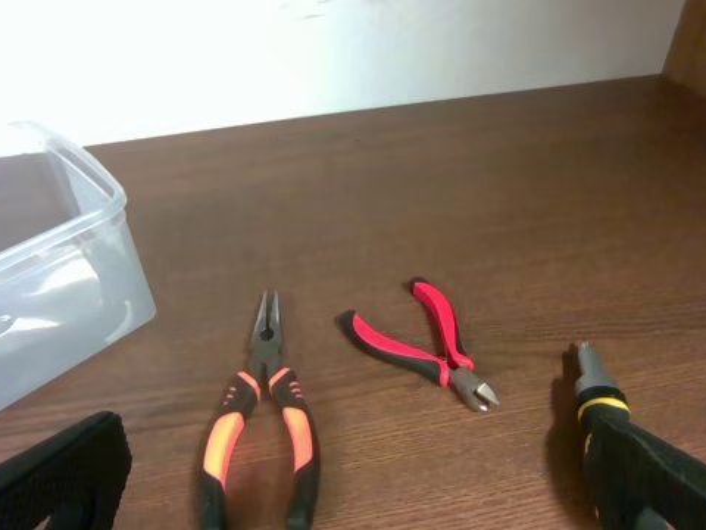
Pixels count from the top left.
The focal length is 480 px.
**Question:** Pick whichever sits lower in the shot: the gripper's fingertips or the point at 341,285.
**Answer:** the gripper's fingertips

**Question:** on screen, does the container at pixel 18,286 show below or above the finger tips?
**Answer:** above

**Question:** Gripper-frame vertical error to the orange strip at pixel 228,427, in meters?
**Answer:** 0.112 meters down

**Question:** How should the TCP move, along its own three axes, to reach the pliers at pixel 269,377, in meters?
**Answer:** 0.052 meters left, then 0.107 meters down, then 0.156 meters forward

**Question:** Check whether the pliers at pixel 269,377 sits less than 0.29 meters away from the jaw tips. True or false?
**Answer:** true

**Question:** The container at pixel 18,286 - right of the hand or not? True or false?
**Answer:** false

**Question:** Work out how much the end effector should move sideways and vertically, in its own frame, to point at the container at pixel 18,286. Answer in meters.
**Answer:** 0.183 meters left, then 0.046 meters down

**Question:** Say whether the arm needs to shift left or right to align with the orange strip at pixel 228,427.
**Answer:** left

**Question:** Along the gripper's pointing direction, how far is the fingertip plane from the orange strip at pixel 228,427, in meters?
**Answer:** 0.121 meters

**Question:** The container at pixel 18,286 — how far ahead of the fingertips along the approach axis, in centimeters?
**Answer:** 15.3 centimeters

